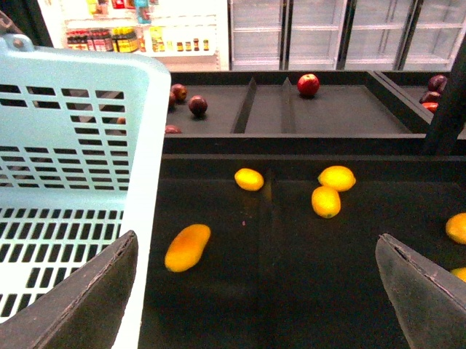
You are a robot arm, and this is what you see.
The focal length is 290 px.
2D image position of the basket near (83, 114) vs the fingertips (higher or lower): Higher.
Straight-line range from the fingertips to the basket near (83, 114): 25.9 cm.
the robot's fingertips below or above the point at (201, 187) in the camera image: Below.
